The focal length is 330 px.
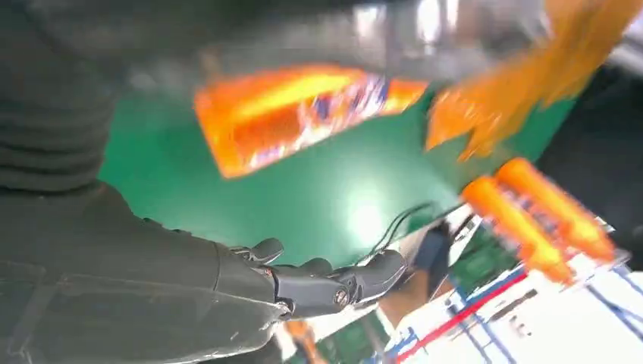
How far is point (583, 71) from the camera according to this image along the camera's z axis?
2.081 ft

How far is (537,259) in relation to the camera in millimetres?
684

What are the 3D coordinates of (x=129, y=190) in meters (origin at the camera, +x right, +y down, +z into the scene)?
(-0.207, 0.006, 0.351)

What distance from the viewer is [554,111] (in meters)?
0.717

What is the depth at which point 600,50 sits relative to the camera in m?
0.606

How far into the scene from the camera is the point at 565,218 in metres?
0.701

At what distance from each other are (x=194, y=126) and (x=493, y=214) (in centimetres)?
68.9

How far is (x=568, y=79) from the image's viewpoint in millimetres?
634

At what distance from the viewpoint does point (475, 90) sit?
514mm

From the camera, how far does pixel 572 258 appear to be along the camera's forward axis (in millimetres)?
679

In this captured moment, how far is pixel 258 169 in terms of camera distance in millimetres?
418

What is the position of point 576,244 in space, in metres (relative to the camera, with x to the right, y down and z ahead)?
(0.539, 0.127, 0.684)

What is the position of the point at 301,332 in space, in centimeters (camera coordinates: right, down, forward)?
(-5.4, 41.2, 90.7)
